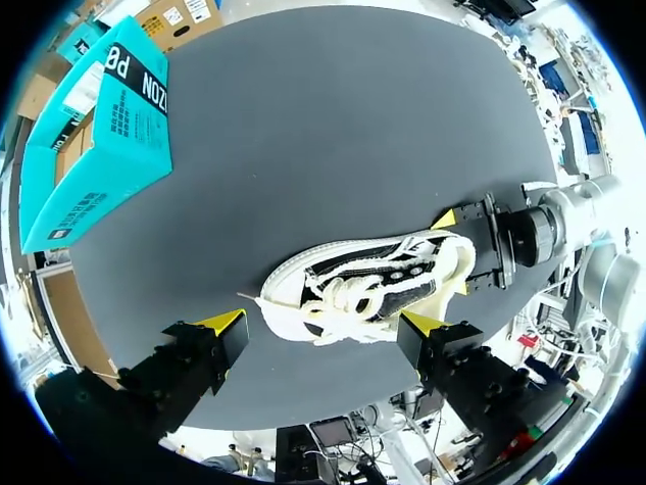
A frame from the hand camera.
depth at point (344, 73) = 0.23 meters
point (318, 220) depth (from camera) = 0.25 meters
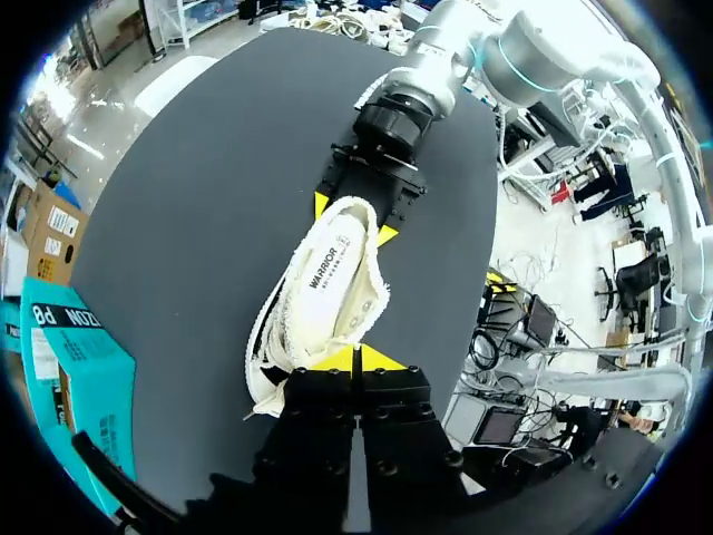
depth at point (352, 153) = 0.28 meters
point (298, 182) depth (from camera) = 0.30 meters
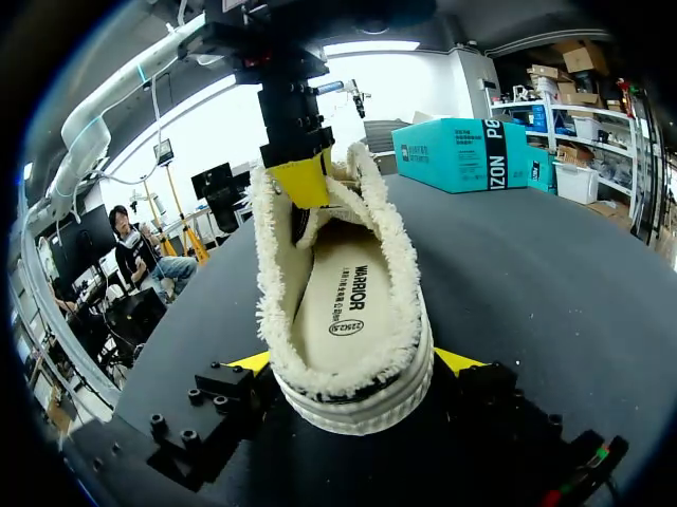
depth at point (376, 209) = 0.10 meters
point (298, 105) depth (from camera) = 0.08 meters
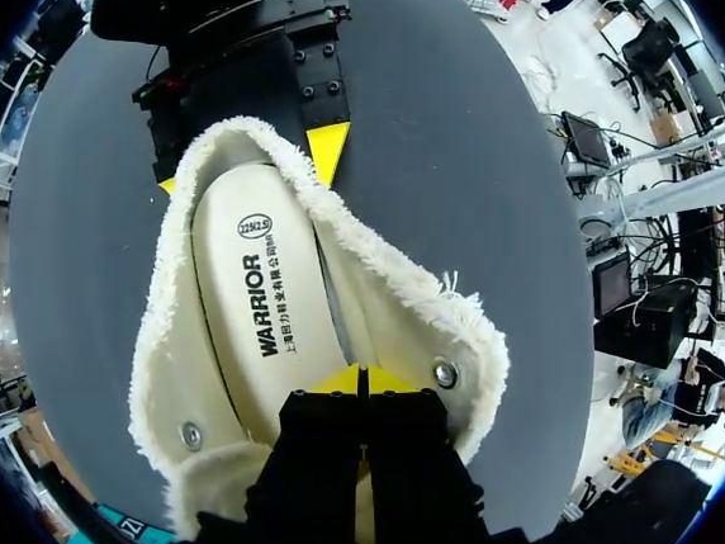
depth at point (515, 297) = 0.16 meters
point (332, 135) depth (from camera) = 0.12 meters
